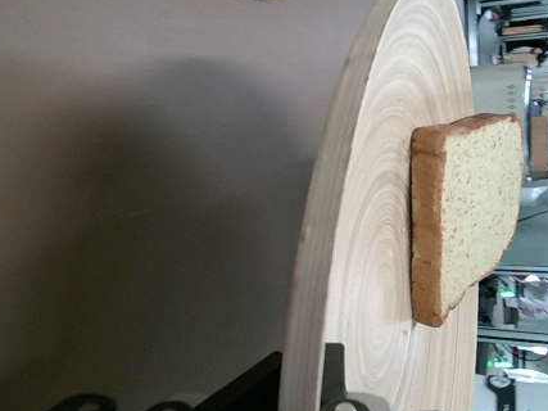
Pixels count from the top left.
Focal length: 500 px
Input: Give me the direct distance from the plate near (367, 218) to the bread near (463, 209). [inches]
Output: 3 inches
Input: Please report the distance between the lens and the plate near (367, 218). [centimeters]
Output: 18 centimeters
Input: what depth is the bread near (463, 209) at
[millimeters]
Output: 230 millimeters
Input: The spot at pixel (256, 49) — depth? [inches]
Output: 13 inches
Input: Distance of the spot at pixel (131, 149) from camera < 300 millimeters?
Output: Yes
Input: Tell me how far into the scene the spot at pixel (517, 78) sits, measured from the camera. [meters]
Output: 0.90 meters
